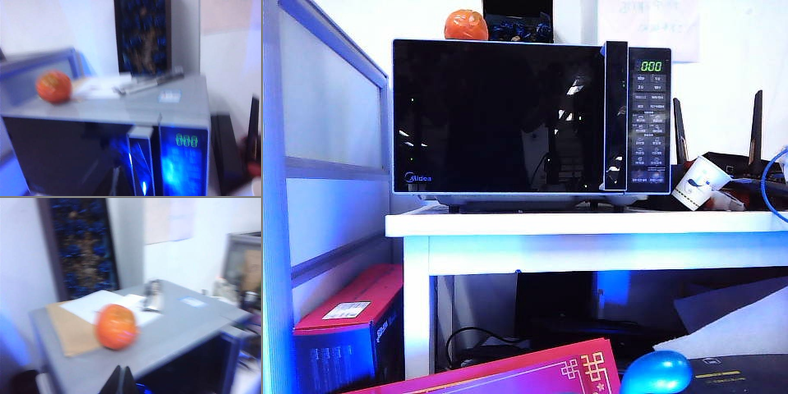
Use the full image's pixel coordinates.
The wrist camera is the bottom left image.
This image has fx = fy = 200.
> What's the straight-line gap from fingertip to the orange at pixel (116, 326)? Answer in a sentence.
Measured at the fingertips, my distance to the orange at pixel (116, 326) is 22.2 cm.
